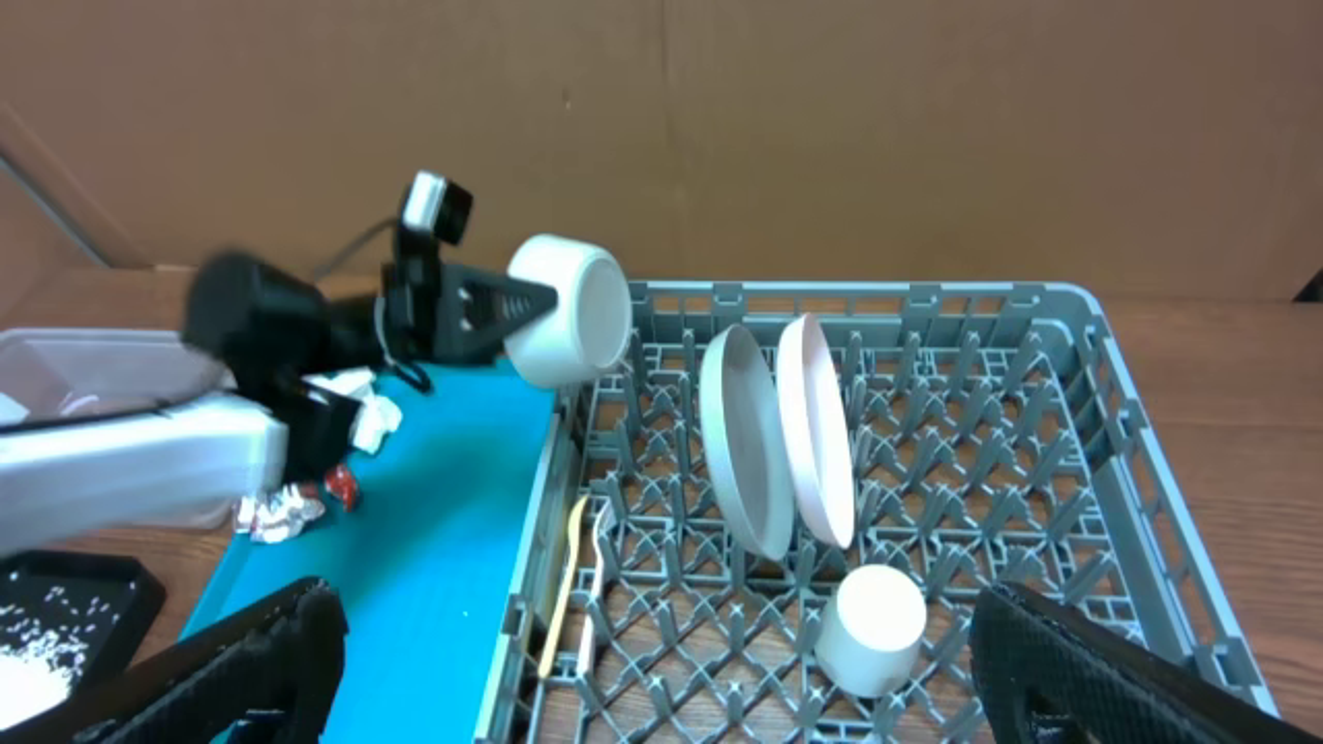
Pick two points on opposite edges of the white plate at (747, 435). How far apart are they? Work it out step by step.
True span ≈ 16.4 cm
Edge pixels: (724, 331), (762, 555)
Span in pixels = √((762 − 724)² + (555 − 331)²) = 227 px
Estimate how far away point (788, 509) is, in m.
0.55
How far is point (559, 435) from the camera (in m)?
0.59
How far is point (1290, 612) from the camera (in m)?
0.52
